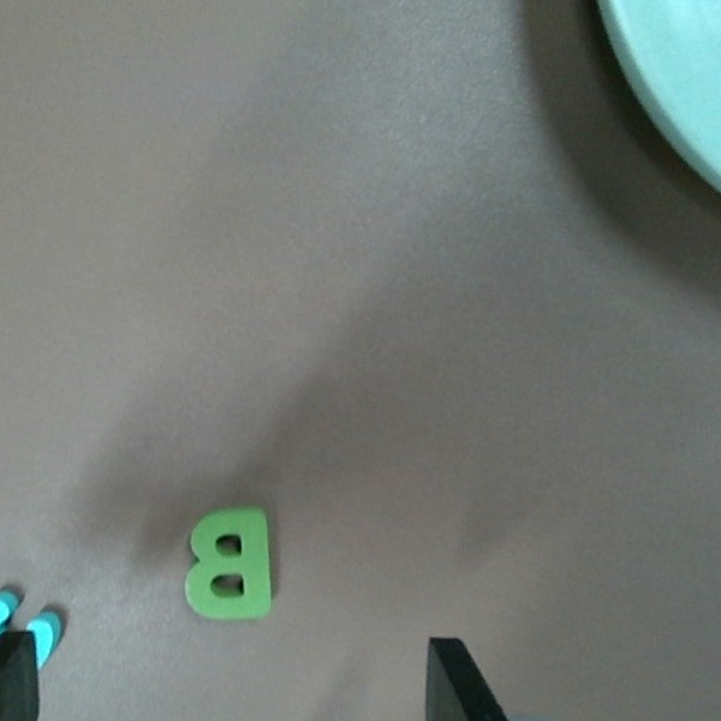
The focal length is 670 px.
With x increasing rightward, is the step dx from the green letter to the image centre positive? Answer: yes
Nudging the green letter so it sits further from the image's vertical centre line means moving it which way, left or right? Answer: left
